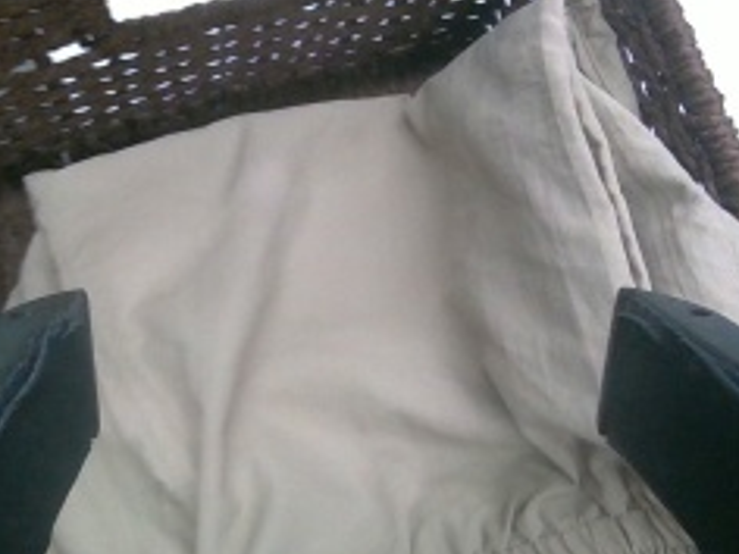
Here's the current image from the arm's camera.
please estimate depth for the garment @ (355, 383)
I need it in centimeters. Approximately 27.0 cm
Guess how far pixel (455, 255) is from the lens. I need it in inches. Approximately 11.3 in
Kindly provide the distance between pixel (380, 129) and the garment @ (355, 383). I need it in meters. Approximately 0.114 m
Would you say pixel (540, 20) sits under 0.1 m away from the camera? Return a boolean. False
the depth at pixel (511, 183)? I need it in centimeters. Approximately 24.7 cm
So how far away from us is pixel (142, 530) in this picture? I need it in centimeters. Approximately 24.0 cm
